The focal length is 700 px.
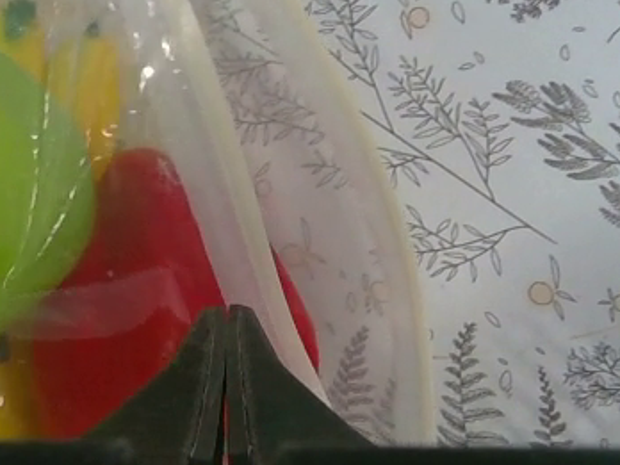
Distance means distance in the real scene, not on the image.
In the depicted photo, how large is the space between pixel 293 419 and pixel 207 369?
0.072ft

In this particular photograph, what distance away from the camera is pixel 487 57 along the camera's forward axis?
0.842 ft

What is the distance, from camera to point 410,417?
25.3 centimetres

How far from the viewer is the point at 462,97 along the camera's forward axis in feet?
0.841

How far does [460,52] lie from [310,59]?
0.053 metres

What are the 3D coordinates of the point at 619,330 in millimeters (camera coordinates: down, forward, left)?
(34, 256, -107)

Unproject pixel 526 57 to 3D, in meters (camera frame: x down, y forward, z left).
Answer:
(-0.062, 0.257, -0.076)

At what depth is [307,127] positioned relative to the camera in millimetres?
255

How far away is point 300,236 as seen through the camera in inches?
9.99

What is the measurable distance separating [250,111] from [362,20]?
0.052m

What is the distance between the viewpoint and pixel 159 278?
0.165 metres

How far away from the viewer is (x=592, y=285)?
0.840 feet

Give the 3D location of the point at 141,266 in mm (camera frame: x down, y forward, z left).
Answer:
(8, 165, 40)

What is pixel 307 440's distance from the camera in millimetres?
79

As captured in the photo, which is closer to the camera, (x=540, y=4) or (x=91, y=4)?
(x=91, y=4)

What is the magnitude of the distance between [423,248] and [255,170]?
66 mm

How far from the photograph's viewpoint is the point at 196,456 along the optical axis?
0.234 feet

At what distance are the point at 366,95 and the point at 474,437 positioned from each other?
0.127 metres

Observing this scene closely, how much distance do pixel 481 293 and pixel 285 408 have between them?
0.581 feet
